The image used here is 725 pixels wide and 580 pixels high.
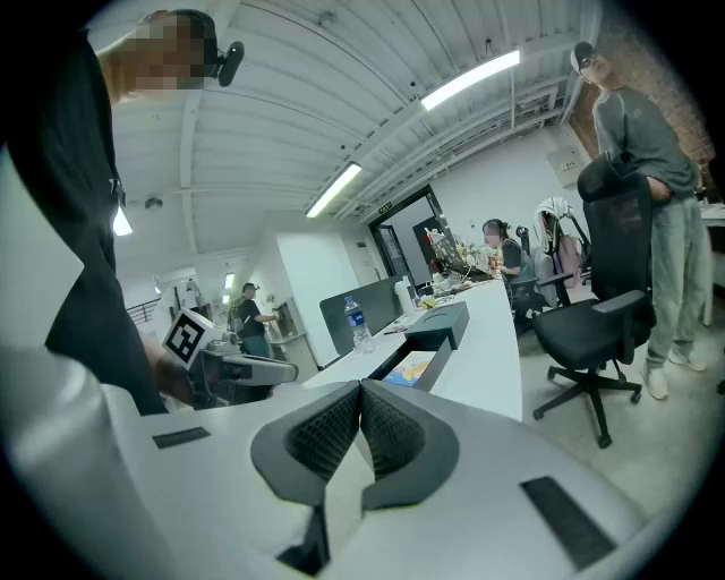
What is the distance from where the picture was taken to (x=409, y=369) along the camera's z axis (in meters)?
0.367

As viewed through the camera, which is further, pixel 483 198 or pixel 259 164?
pixel 483 198

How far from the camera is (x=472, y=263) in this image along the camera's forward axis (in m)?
1.588

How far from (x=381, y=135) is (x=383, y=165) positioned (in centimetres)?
82.5

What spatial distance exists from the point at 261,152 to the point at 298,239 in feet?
4.910

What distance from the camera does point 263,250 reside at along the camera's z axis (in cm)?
290.6

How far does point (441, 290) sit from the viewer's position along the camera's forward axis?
1246mm

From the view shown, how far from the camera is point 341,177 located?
1.898m

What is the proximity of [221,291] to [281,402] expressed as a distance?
187.24 inches

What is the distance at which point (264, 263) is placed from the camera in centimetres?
297.7

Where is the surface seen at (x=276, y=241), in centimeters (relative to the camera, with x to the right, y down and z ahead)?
(-138.8, -77.3, 252.4)

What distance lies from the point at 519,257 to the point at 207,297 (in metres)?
5.427

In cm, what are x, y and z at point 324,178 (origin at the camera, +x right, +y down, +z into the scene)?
(-61.5, -176.5, 239.1)

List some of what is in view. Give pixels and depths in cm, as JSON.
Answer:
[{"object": "package", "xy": [414, 366], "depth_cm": 37.4}]

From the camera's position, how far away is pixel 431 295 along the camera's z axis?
1.241 metres

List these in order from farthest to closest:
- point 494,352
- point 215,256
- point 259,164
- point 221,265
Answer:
point 221,265, point 215,256, point 259,164, point 494,352

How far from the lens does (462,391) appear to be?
26.3 cm

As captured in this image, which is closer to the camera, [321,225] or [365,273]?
[321,225]
